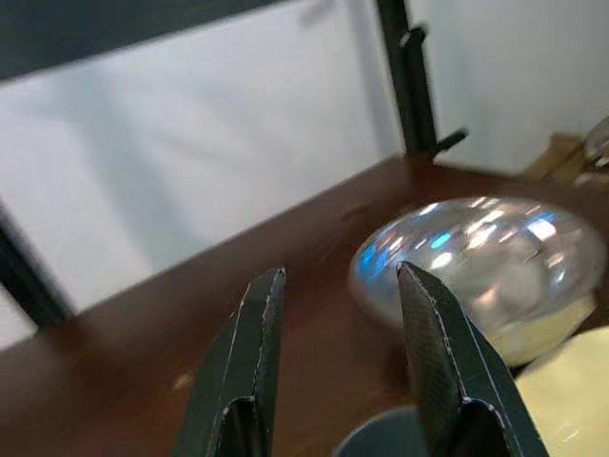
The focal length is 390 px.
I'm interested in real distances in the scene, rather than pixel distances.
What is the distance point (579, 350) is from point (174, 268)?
20.78 inches

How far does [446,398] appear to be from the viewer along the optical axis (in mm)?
71

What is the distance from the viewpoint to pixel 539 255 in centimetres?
28.3

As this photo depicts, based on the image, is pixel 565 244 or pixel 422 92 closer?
pixel 565 244

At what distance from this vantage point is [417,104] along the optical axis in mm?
878

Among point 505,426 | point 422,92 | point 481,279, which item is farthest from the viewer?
point 422,92

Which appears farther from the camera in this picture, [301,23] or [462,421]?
[301,23]

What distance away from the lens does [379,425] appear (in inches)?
7.90

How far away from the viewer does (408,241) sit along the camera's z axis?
33.5 centimetres

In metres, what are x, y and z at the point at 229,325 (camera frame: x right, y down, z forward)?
(-0.016, 0.020, 0.080)

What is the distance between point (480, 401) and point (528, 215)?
0.280 metres

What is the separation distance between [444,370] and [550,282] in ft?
0.742

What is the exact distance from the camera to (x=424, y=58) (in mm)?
845

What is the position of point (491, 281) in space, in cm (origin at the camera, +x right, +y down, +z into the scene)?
(13.8, 4.1, 29.4)

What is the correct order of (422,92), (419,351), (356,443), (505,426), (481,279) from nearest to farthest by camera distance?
1. (505,426)
2. (419,351)
3. (356,443)
4. (481,279)
5. (422,92)

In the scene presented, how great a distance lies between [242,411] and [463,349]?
0.139ft

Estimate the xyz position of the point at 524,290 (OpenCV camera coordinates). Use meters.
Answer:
(0.149, 0.044, 0.268)

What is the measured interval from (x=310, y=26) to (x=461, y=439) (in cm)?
98.6

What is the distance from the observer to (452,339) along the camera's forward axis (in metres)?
0.076

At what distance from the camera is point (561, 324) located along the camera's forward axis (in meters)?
0.232

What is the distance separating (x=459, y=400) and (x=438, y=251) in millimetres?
274

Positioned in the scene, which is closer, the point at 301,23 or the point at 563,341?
the point at 563,341

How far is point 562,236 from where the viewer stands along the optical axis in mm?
275
